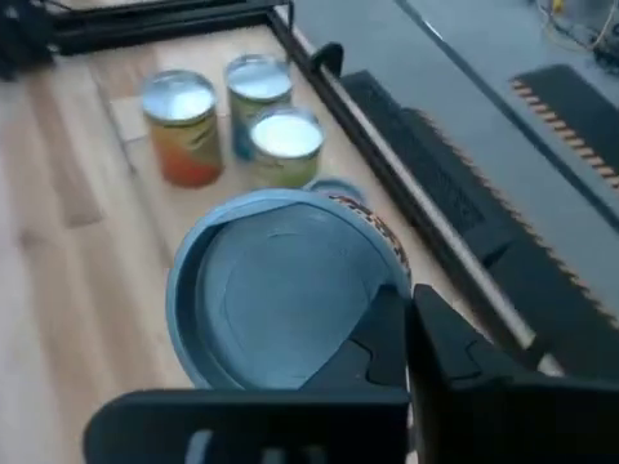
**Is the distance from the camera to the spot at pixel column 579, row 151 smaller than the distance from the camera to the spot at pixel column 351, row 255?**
No.

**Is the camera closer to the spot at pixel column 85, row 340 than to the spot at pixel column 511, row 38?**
Yes.

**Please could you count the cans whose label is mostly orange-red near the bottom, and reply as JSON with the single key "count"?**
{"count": 1}

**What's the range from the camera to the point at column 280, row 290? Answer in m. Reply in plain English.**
Estimated at 0.12 m.

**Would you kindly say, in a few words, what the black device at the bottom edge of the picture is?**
A robot gripper

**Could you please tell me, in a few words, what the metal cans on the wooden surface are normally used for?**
Storing food or drink

